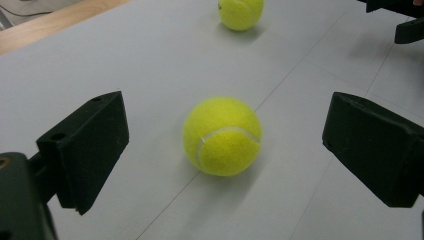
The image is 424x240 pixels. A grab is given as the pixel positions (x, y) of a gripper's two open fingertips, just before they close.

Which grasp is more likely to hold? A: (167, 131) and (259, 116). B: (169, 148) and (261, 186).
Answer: A

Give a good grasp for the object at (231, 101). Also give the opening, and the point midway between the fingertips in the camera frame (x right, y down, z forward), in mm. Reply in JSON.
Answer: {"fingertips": [[170, 132], [271, 150]], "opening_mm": 86, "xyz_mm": [7, 18, 182]}

